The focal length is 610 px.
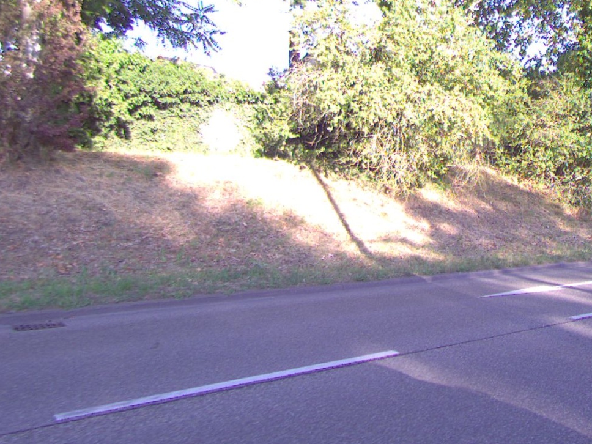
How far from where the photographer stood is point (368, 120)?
1597 centimetres

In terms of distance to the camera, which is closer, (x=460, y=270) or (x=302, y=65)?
(x=460, y=270)

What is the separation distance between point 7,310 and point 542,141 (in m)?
18.7

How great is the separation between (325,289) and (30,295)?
4112mm

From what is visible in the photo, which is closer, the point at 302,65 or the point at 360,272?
the point at 360,272

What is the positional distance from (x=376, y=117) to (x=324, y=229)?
9.07 ft

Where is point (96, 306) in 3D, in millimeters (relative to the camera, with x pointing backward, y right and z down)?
(-8351, -2472, 1024)

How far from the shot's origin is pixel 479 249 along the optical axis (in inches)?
548

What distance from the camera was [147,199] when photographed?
13499 mm

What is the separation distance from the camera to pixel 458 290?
9595mm

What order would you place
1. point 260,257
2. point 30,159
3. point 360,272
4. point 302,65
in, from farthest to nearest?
1. point 302,65
2. point 30,159
3. point 260,257
4. point 360,272

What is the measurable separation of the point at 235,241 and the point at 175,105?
916 cm

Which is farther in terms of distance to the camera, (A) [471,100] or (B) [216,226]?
(A) [471,100]

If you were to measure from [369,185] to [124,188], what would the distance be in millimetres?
6630

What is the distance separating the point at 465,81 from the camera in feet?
54.4

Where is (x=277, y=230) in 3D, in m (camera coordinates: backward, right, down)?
(-13.52, -0.36, 0.17)

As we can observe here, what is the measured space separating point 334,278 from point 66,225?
4938 mm

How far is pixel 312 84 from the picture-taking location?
54.9ft

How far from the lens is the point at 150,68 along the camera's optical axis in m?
19.3

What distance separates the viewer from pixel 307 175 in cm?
1680

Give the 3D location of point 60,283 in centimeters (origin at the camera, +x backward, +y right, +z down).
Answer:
(-901, -314, 79)

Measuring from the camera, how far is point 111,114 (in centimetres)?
1915

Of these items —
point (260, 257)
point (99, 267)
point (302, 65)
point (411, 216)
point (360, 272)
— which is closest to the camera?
point (99, 267)
